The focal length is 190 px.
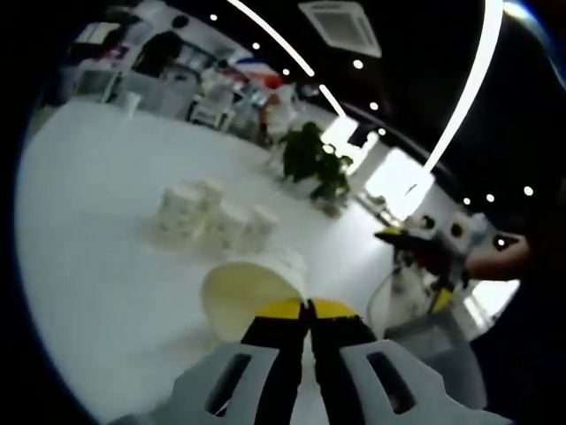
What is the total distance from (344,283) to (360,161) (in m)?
5.26

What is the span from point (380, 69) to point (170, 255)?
354.4 centimetres

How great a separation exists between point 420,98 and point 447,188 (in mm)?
2961

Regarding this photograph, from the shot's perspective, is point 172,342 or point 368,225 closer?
point 172,342

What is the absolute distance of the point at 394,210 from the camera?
4.67 m

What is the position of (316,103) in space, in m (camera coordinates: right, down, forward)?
(0.479, -3.926, 5.590)

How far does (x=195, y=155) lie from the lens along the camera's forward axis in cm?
53.1

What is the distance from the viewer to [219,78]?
2.72m

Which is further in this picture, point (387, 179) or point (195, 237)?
point (387, 179)

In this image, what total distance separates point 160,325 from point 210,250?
5.60 inches

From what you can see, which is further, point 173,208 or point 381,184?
point 381,184

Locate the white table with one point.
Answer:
(97, 230)

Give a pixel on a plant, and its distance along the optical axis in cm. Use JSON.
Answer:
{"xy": [311, 159], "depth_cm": 74.5}

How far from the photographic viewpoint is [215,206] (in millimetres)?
283

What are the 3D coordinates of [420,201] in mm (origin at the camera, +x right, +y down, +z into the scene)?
(3219, -449, 4392)

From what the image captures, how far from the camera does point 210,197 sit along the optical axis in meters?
0.27

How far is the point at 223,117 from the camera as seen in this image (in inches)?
93.63

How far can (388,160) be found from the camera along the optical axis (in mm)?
4803

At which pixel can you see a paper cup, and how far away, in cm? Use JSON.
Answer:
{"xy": [252, 288], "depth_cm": 10.2}

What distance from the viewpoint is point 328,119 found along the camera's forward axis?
17.911ft
